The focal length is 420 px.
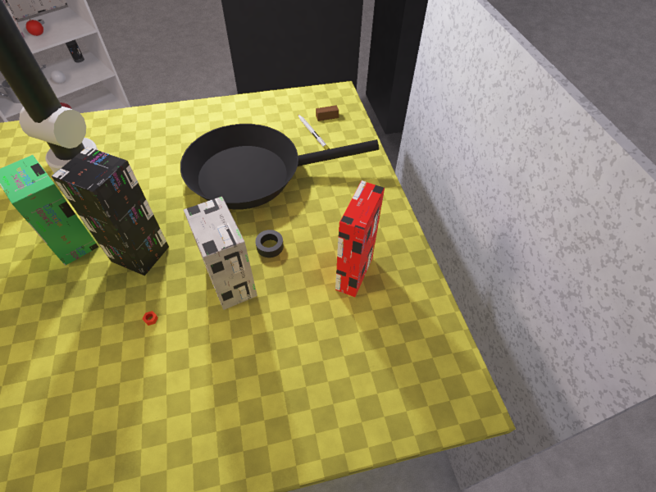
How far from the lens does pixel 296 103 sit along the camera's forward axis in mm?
1051

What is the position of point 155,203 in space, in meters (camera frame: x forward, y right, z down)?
(0.841, -0.347, -0.085)

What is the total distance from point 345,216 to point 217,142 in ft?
1.540

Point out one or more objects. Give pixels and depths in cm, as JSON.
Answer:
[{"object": "block", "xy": [327, 112], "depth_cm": 99.6}, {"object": "box", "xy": [357, 237], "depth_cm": 58.9}]

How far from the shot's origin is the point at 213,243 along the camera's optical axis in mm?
591

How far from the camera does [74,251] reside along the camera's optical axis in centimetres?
74.2

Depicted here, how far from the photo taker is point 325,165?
3.008ft

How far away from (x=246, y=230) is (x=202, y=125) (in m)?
0.346

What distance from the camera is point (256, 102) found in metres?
1.050

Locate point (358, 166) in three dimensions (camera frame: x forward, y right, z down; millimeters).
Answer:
(915, 67, -173)

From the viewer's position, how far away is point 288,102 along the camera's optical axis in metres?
1.054

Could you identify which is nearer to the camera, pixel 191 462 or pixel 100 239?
pixel 191 462

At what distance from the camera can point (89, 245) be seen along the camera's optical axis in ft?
2.486

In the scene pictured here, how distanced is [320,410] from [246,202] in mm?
398

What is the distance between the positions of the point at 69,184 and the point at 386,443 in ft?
1.867

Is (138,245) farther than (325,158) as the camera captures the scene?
No

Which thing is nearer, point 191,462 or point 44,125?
point 191,462

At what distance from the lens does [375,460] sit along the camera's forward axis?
1.860 feet
